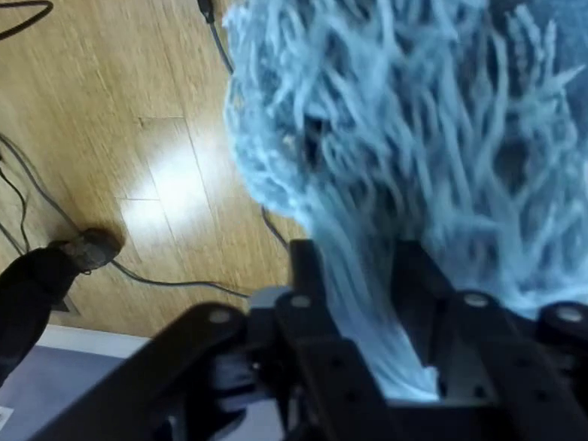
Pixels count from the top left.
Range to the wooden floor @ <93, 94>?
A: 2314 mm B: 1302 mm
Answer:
B
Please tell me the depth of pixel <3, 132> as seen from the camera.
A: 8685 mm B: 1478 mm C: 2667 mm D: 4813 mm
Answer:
B
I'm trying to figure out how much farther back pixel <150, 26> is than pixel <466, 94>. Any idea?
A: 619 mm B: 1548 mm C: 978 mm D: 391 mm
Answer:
C
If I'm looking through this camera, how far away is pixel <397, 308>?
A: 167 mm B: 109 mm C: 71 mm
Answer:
A
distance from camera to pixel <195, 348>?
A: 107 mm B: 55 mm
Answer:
A
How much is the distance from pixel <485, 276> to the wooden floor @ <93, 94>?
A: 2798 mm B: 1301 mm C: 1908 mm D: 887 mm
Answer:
B
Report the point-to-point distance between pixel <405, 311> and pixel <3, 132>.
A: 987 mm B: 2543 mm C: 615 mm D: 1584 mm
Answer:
D
